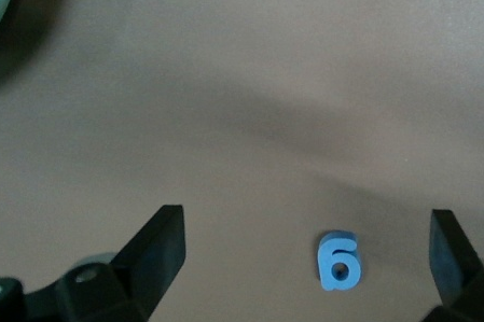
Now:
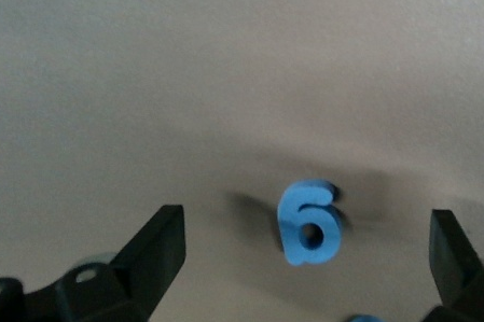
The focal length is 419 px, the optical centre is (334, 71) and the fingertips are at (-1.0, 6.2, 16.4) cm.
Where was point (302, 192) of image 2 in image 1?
[335, 242]
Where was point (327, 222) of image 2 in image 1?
[351, 261]
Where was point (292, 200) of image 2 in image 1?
[328, 247]
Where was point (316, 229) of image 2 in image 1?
[343, 266]
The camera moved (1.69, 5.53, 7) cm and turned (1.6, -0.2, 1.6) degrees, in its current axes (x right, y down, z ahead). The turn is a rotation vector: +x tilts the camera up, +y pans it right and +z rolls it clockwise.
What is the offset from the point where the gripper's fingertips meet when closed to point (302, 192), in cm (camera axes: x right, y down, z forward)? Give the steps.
In image 1: (335, 242)
Lens distortion: small
Without the rotation = (335, 242) rotated by (-1.6, 0.2, -1.6) degrees = (341, 256)
Parallax in y = 256 - 192 = 64 px
Pixels from centre = 256 - 71 = 185 px
Depth = (focal length * move down - pixels from centre * move ahead) / parallax = (419 * 5.53 - 185 * 7) / 64 = (2317.07 - 1295) / 64 = 1022.07 / 64 = 16.0 cm
Right of the camera = (x - centre x) * depth / focal length = (302 - 334) * 16.0 / 419 = -1.2 cm
Down from the camera = (y - centre y) * depth / focal length = (192 - 71) * 16.0 / 419 = 4.6 cm
Offset = (right, down, depth) - fingertips = (-1.2, 4.6, 16.0) - (-1.0, 6.2, 16.4) = (-0.2, -1.6, -0.4) cm
Would closing now pinch that exact spot? maybe
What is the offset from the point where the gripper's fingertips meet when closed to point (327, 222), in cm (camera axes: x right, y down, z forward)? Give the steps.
In image 1: (351, 261)
Lens distortion: small
Without the rotation = (351, 261) rotated by (-1.6, 0.2, -1.6) degrees = (358, 275)
Parallax in y = 275 - 222 = 53 px
Pixels from centre = 275 - 71 = 204 px
Depth = (focal length * move down - pixels from centre * move ahead) / parallax = (419 * 5.53 - 204 * 7) / 53 = (2317.07 - 1428) / 53 = 889.07 / 53 = 16.8 cm
Right of the camera = (x - centre x) * depth / focal length = (327 - 334) * 16.8 / 419 = -0.3 cm
Down from the camera = (y - centre y) * depth / focal length = (222 - 71) * 16.8 / 419 = 6.1 cm
Offset = (right, down, depth) - fingertips = (-0.3, 6.1, 16.8) - (-1.0, 6.2, 16.4) = (0.7, -0.1, 0.4) cm
Would closing now pinch that exact spot? yes
